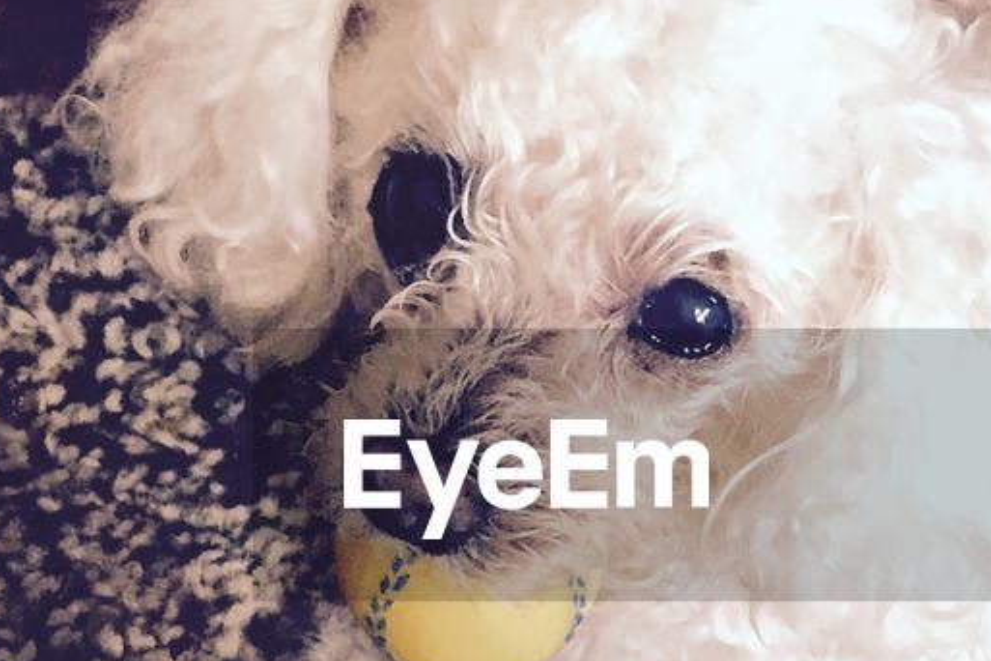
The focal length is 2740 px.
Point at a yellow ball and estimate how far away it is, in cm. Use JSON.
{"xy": [453, 611], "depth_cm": 55.4}
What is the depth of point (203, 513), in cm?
69.2
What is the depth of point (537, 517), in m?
0.534
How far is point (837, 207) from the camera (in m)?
0.529
